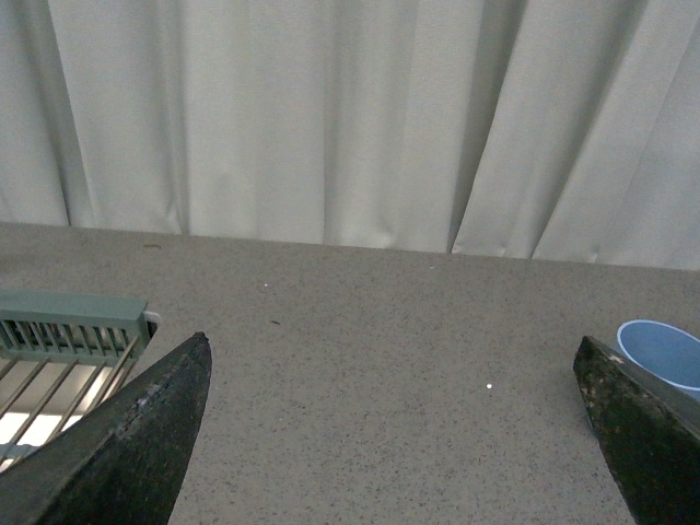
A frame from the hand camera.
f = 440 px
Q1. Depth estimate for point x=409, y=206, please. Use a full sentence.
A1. Point x=409, y=206 has a depth from the camera of 0.621 m.

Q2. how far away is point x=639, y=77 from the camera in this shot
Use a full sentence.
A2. Looking through the camera, point x=639, y=77 is about 0.508 m away.

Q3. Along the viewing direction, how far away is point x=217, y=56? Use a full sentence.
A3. From where the picture was taken, point x=217, y=56 is about 0.525 m away.

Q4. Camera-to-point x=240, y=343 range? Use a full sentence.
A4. The distance between the lens and point x=240, y=343 is 0.484 m.

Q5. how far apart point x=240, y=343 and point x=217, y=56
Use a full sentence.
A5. A string stretched from point x=240, y=343 to point x=217, y=56 would measure 0.345 m.

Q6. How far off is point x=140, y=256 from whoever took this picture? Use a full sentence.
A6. From the viewpoint of this photo, point x=140, y=256 is 0.613 m away.

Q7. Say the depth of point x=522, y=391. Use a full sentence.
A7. From the lens, point x=522, y=391 is about 0.453 m away.

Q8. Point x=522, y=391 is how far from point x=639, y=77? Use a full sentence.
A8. The direct distance between point x=639, y=77 and point x=522, y=391 works out to 0.391 m.

